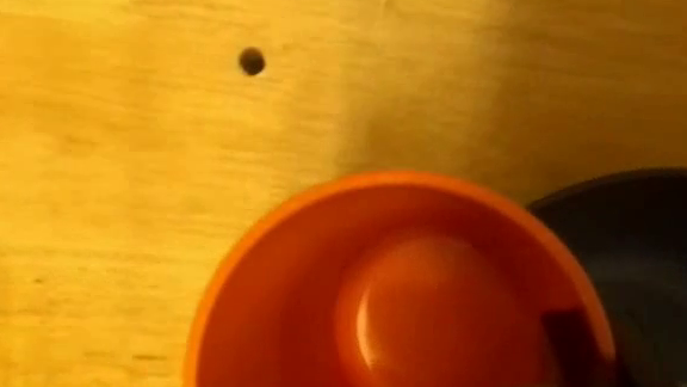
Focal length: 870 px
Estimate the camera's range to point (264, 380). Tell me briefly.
The range from the camera to point (264, 380) is 7.8 in.
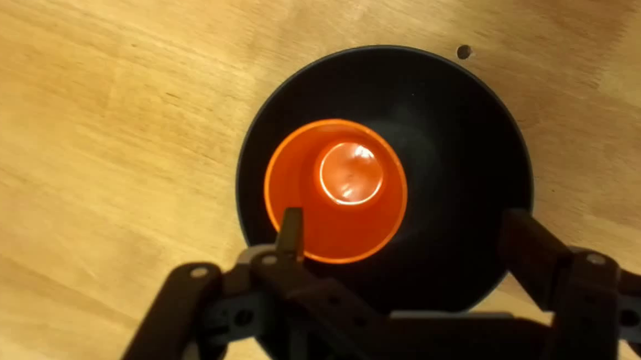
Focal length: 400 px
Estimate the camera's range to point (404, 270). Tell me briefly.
The range from the camera to point (404, 270) is 11.2 in.
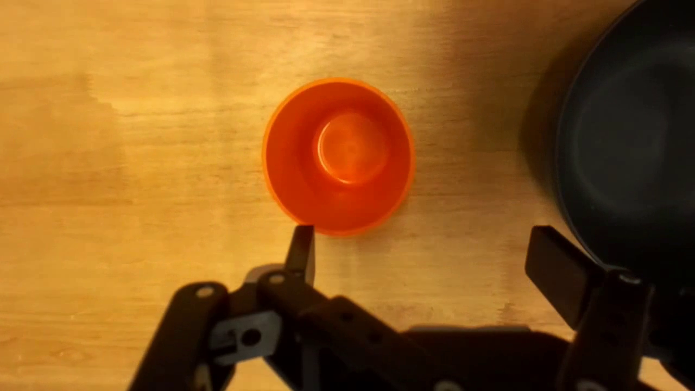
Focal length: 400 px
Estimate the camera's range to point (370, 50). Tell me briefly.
The range from the camera to point (370, 50) is 10.5 in.
